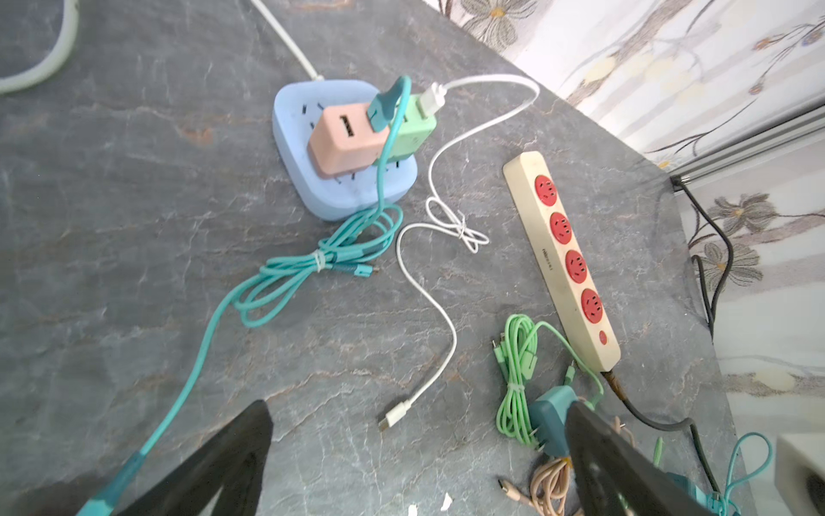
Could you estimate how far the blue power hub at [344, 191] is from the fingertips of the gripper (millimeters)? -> 153 millimeters
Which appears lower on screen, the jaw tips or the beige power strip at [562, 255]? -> the jaw tips
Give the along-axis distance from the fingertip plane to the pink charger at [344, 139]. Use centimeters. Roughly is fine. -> 11 centimeters
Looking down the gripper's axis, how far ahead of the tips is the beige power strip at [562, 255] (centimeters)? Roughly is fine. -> 23 centimeters
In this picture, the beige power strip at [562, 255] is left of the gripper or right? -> right
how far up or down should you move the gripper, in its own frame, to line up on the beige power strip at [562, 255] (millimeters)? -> down 58 millimeters
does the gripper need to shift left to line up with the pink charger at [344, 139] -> yep
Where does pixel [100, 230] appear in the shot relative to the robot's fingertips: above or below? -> above
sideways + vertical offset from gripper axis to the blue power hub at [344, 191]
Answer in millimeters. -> left 53 millimeters and up 33 millimeters
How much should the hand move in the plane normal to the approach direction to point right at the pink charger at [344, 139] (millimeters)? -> left 43 millimeters and up 69 millimeters
